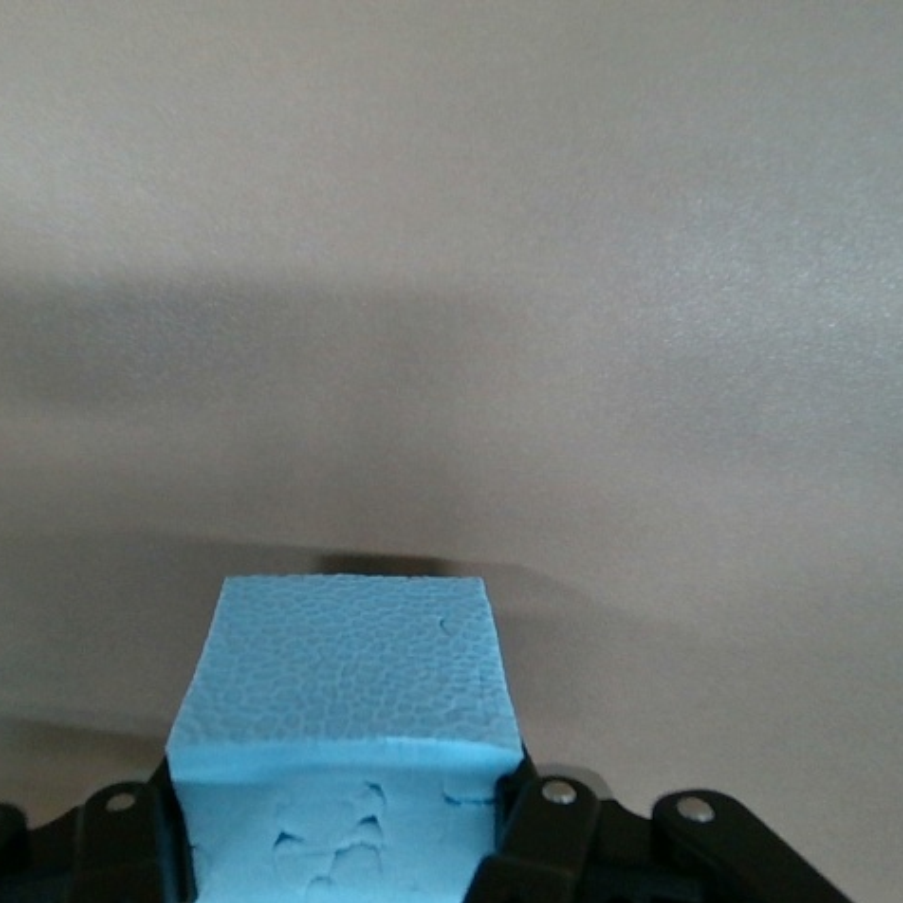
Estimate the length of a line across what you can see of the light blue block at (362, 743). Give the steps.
Real size: about 5.9 cm
Endpoints: (167, 743), (520, 743)
Size in the image = 520 - 167 = 353 px
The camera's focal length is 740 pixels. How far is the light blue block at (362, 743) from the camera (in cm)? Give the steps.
Depth = focal length * real size / size in the image = 740 * 5.9 / 353 = 12.4 cm
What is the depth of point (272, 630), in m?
0.148
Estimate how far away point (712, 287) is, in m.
0.169
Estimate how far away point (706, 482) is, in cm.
17.7
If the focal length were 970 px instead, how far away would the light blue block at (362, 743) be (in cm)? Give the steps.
Depth = focal length * real size / size in the image = 970 * 5.9 / 353 = 16.2 cm
